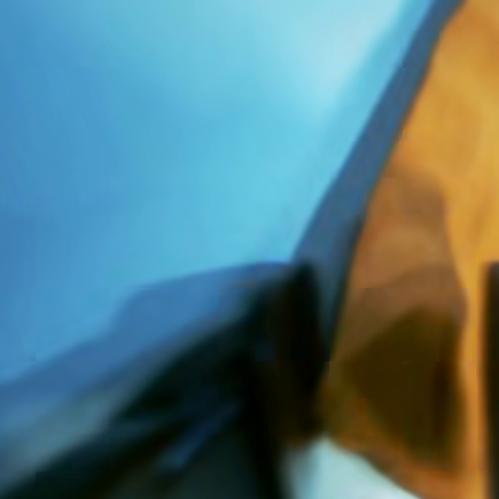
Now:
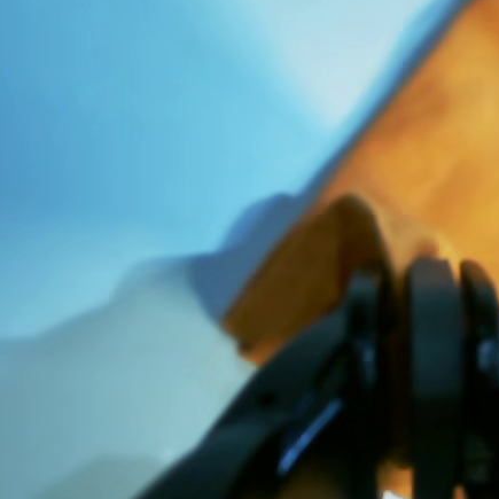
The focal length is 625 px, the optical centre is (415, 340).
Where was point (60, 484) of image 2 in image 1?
[305, 204]
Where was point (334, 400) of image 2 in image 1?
on the gripper
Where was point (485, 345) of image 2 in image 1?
on the gripper
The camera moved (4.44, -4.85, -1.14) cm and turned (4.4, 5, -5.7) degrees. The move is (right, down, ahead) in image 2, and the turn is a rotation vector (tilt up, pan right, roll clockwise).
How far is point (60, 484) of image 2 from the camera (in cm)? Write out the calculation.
Match in image 1: (305, 204)
Lens distortion: small
Without the rotation = (305, 204) rotated by (-4.4, -5, 5.7) degrees = (262, 239)
Disparity in y = 239 - 484 = -245 px
Pixels from centre = 239 - 340 = -101 px
Depth = (focal length * move down - pixels from centre * move ahead) / disparity = (625 * (-4.85) - (-101) * (-1.14)) / (-245) = (-3031.25 - 115.14) / (-245) = -3146.39 / (-245) = 12.8 cm
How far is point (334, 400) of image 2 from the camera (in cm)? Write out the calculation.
Match in image 1: it moves with the camera, so can't triangulate
Depth by eye ≈ 8.9 cm
